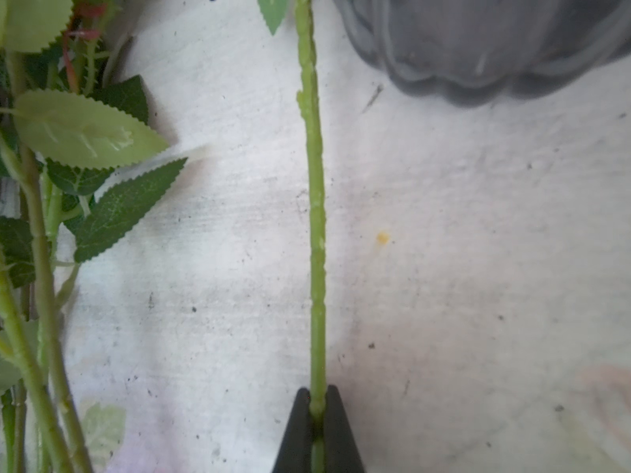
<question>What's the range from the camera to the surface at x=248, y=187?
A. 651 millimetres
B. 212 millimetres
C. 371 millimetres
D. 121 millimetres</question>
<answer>D</answer>
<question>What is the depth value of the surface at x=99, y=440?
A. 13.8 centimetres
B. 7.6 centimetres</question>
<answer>A</answer>
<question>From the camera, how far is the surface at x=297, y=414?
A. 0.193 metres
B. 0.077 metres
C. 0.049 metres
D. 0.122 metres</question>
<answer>B</answer>
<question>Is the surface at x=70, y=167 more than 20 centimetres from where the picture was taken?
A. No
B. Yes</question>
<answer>A</answer>
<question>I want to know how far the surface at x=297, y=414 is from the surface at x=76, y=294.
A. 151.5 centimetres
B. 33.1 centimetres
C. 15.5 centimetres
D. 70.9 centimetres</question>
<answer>C</answer>
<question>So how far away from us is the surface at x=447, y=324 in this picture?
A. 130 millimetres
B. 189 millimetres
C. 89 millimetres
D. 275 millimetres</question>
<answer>C</answer>
